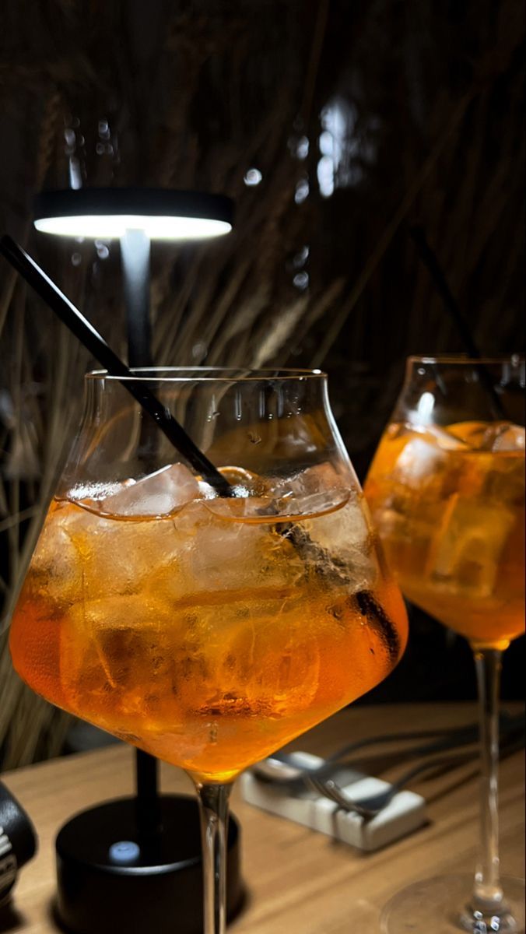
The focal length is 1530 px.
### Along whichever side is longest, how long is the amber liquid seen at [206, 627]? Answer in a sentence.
It's about 12.6 centimeters long.

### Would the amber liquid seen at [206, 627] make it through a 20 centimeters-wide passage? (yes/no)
yes

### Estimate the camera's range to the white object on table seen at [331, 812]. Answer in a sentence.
It's roughly 69.6 centimeters from the lens.

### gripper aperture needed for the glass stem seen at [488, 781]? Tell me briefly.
Roughly 0.7 centimeters.

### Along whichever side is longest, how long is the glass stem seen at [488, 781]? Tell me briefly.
Looks like 11.2 centimeters.

